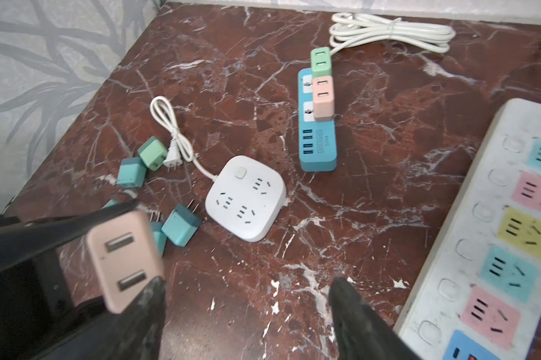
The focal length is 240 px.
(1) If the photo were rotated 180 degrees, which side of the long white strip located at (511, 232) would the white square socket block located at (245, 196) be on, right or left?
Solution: right
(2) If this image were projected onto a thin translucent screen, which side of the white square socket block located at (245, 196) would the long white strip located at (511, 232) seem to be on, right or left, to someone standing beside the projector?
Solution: right
